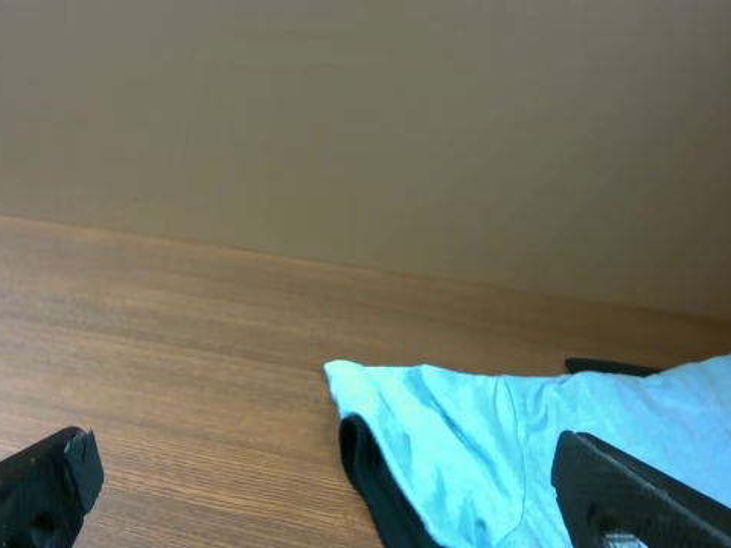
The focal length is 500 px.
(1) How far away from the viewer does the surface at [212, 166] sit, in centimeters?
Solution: 59.4 cm
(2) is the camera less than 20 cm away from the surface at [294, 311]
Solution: No
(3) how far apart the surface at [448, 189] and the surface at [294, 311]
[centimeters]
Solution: 23.3 cm
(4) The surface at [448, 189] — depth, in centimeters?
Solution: 59.0 cm
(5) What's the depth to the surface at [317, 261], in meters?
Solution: 0.639 m
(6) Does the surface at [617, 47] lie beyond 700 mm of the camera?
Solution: No
